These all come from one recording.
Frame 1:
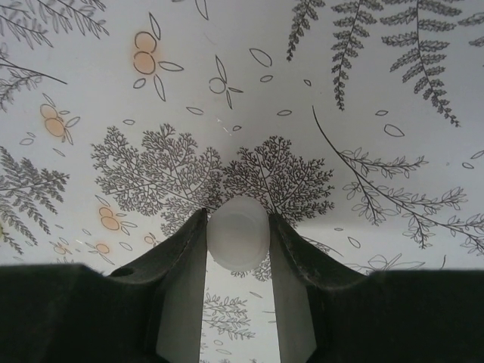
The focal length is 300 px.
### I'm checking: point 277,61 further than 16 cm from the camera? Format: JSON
{"value": false}

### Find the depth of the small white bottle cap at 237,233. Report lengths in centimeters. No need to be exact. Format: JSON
{"value_cm": 14}

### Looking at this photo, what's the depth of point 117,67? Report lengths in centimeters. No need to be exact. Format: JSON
{"value_cm": 12}

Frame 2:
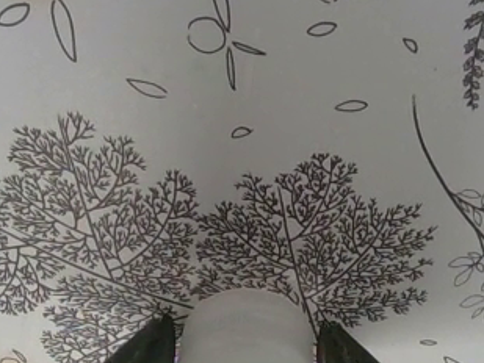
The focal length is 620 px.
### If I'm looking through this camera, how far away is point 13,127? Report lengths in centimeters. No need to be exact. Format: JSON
{"value_cm": 12}

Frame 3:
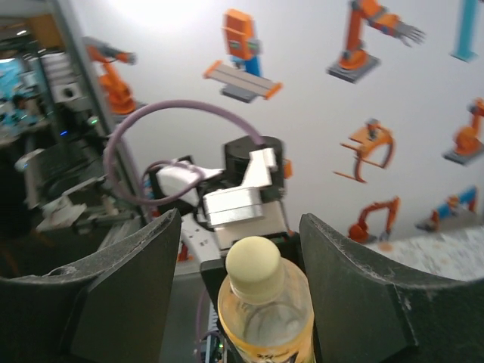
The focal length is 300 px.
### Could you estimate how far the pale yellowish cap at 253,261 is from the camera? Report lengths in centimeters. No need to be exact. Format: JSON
{"value_cm": 15}

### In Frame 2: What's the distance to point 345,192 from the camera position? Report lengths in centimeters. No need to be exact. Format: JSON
{"value_cm": 13}

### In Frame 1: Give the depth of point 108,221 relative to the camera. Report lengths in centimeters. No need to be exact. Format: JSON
{"value_cm": 17}

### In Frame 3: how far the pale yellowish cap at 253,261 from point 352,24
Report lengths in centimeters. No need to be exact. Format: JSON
{"value_cm": 70}

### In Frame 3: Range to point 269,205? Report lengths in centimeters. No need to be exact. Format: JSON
{"value_cm": 23}

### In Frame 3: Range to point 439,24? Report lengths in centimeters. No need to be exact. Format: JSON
{"value_cm": 67}

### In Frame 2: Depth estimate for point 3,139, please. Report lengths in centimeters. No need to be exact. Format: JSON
{"value_cm": 13}

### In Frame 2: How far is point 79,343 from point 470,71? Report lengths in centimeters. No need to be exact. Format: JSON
{"value_cm": 11}

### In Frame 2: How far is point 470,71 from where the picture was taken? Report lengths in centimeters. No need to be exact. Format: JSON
{"value_cm": 11}

